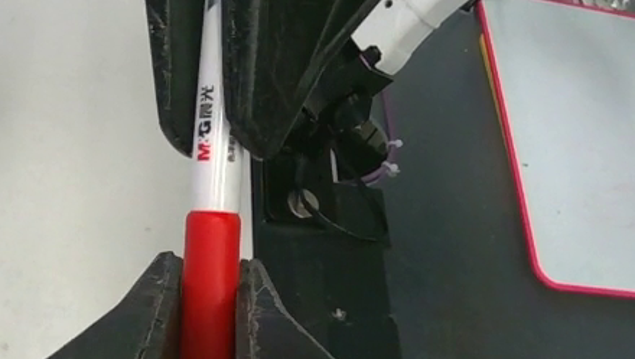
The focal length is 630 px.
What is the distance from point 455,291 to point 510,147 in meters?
0.204

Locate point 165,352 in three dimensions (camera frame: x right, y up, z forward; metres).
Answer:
(-0.024, -0.027, 0.093)

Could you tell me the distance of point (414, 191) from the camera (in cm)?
65.7

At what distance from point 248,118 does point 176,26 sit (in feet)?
0.080

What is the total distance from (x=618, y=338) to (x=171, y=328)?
67.6cm

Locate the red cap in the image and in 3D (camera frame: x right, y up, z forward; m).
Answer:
[212, 323], at (-0.020, -0.027, 0.116)

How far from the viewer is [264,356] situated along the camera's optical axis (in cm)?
8.6

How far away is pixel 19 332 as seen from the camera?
1.410ft

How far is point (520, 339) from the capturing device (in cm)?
62.2

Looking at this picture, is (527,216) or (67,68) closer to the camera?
(67,68)

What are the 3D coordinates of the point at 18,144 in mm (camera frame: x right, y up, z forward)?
(-252, 30, 498)

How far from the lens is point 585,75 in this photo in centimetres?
83.2

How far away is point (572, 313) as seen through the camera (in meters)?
0.665

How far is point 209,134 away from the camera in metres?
0.122

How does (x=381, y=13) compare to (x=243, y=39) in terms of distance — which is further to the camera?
(x=381, y=13)

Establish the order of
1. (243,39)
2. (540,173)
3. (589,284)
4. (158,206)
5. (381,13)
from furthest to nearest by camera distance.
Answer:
(540,173) > (589,284) > (158,206) > (381,13) > (243,39)

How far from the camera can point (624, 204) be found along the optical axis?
0.741 m

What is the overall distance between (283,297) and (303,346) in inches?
17.71
